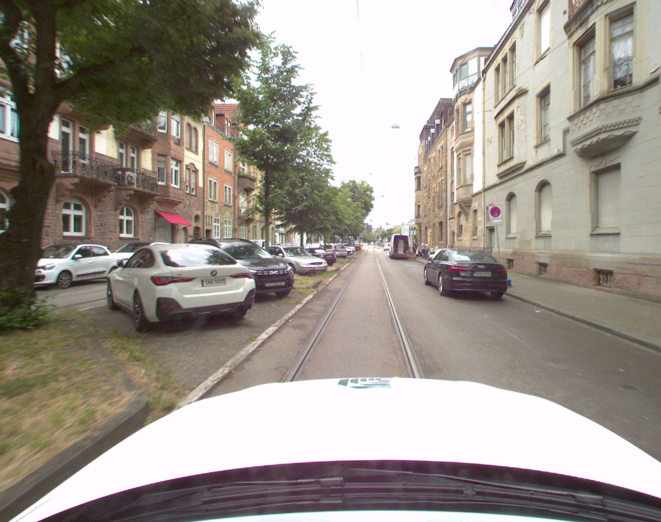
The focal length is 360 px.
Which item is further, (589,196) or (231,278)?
(589,196)

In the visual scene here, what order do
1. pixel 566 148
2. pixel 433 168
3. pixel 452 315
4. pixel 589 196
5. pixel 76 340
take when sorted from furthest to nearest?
1. pixel 433 168
2. pixel 566 148
3. pixel 589 196
4. pixel 452 315
5. pixel 76 340

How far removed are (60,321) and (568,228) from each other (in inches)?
552

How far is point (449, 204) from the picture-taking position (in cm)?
3076

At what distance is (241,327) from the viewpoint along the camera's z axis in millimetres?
6463

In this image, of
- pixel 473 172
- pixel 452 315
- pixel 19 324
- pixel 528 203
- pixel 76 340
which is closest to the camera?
pixel 76 340

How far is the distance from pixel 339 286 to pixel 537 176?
944 centimetres

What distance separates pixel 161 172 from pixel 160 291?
26573 mm

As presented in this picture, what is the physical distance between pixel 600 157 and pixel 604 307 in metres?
4.98

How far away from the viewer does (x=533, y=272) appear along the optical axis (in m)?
14.6

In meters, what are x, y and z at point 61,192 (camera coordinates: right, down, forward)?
(-12.61, -3.26, 18.11)

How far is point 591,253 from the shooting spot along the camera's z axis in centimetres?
1052

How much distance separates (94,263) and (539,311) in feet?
50.2

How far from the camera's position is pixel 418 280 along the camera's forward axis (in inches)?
597

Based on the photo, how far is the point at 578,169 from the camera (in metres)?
11.2

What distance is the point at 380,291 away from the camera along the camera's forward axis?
11366 millimetres

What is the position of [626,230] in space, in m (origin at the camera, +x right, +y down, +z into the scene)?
(8.02, -0.79, 9.01)

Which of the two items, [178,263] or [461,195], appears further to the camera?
[461,195]

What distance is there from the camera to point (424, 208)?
45.6 metres

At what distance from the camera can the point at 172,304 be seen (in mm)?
5580

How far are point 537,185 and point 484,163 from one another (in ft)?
23.9

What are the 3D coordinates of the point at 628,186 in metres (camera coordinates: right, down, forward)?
(8.01, -1.95, 8.85)

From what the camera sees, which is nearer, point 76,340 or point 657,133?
point 76,340
